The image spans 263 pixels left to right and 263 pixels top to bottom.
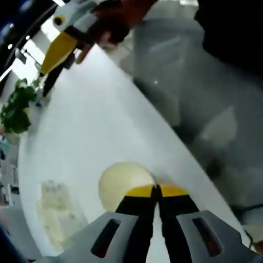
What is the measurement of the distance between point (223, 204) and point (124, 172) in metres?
0.17

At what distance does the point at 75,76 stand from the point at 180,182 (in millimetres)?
630

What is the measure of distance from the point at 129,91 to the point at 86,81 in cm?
24.0

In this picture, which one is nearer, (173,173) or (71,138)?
(173,173)

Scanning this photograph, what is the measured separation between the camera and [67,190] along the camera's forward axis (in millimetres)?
257

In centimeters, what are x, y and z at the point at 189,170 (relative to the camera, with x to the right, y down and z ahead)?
(9.1, 6.3, 16.3)

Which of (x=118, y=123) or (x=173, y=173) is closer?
(x=173, y=173)

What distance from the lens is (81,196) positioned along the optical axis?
0.755 ft

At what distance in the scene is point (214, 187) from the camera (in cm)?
13.4

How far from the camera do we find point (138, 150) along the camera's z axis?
214 mm

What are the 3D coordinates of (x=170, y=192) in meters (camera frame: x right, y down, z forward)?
(0.031, 0.053, 0.087)

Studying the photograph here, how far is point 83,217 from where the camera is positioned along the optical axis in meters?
0.21

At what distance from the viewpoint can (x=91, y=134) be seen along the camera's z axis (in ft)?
0.93

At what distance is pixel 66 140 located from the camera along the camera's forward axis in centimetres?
32.5

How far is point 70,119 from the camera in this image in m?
0.36

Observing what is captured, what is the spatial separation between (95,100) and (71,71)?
1.520ft
